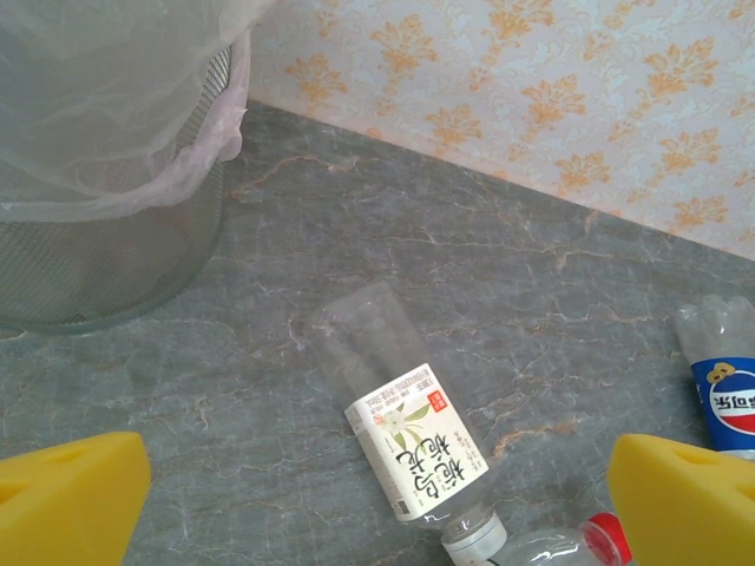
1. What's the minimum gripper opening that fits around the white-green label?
6.6 cm
